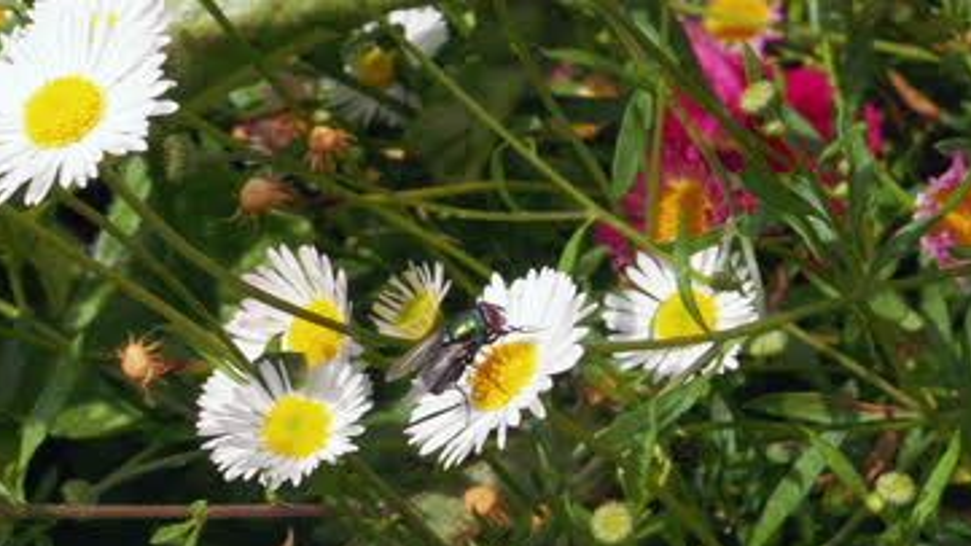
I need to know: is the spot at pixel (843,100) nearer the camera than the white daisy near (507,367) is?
No.
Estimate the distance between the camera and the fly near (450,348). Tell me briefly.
17.8 cm from the camera.
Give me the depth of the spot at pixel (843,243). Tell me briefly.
Depth: 18.6 cm.
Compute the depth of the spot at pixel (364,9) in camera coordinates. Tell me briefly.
Depth: 21.3 cm.
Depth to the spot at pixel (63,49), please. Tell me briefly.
Roughly 18.9 cm from the viewpoint.
